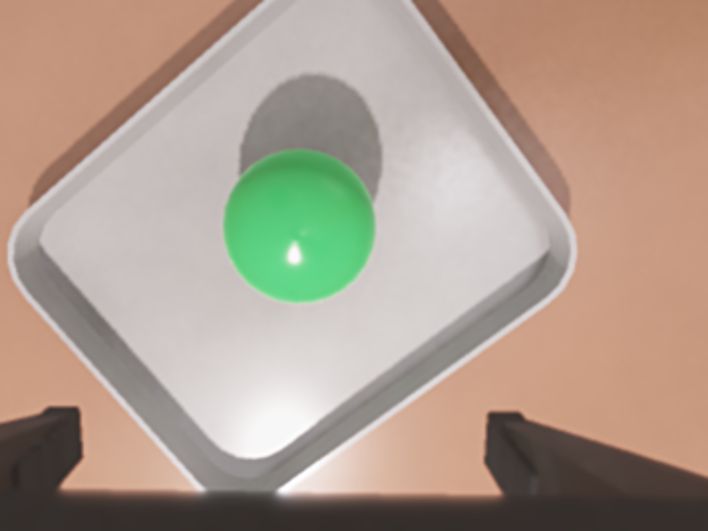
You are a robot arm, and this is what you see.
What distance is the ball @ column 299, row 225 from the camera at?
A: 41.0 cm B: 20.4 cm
B
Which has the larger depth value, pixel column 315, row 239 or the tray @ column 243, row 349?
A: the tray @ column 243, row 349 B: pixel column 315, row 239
A
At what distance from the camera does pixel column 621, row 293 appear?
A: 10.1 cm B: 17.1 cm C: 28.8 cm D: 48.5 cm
C
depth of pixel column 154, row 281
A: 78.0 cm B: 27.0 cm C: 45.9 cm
B
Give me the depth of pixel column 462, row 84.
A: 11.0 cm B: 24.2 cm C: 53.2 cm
B
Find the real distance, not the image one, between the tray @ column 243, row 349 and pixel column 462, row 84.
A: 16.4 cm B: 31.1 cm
A
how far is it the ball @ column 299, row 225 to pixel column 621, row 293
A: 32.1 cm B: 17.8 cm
B
